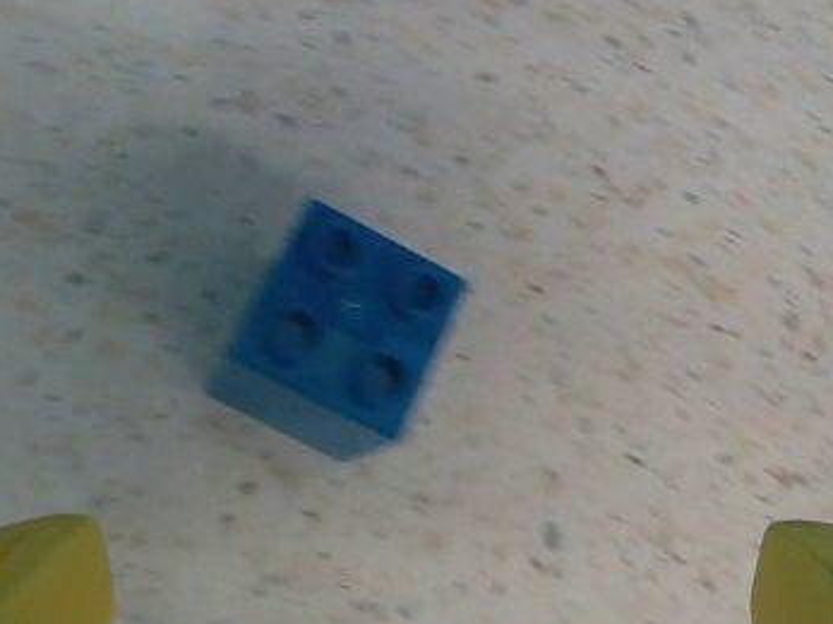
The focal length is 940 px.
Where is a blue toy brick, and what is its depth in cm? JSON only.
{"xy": [342, 325], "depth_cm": 15.5}
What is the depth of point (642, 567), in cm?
19.9
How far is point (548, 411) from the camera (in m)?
0.204
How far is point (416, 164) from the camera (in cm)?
21.4
